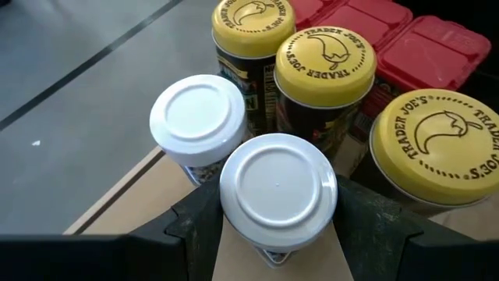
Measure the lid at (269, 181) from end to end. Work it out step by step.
True size ≈ 4.5 cm
Endpoints: (237, 149), (320, 232)
Size in the image = √((320 - 237)² + (232 - 149)²) = 117 px
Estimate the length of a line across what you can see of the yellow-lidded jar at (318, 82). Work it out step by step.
True size ≈ 4.6 cm
Endpoints: (276, 59), (357, 103)
Size in the image = √((357 - 276)² + (103 - 59)²) = 92 px
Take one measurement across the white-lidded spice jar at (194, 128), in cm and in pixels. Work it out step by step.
True size ≈ 4.6 cm
Endpoints: (167, 154), (237, 89)
Size in the image = √((237 - 167)² + (154 - 89)²) = 96 px
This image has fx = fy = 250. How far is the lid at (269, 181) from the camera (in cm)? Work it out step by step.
Distance from the camera = focal length × true size / size in the image = 250 × 4.5 / 117 = 9.6 cm
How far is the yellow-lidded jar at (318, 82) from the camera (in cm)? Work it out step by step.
Distance from the camera = focal length × true size / size in the image = 250 × 4.6 / 92 = 12.5 cm
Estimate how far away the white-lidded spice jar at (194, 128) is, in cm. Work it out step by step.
Distance from the camera = focal length × true size / size in the image = 250 × 4.6 / 96 = 12.0 cm
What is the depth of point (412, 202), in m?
0.104
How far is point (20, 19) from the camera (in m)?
1.996
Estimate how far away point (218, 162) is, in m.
0.122
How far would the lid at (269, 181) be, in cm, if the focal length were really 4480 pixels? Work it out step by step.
Distance from the camera = focal length × true size / size in the image = 4480 × 4.5 / 117 = 172.3 cm
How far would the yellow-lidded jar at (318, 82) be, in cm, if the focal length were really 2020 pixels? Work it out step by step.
Distance from the camera = focal length × true size / size in the image = 2020 × 4.6 / 92 = 101.0 cm
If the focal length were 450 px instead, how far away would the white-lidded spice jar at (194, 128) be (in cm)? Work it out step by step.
Distance from the camera = focal length × true size / size in the image = 450 × 4.6 / 96 = 21.6 cm
